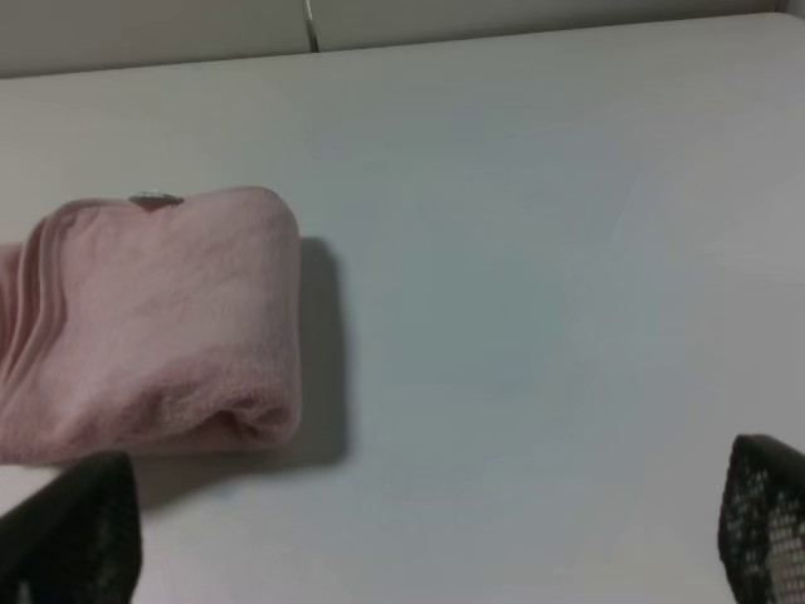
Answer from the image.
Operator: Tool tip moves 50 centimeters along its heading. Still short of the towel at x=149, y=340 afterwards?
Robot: no
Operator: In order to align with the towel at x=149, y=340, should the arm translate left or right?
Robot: From what I can see, left.
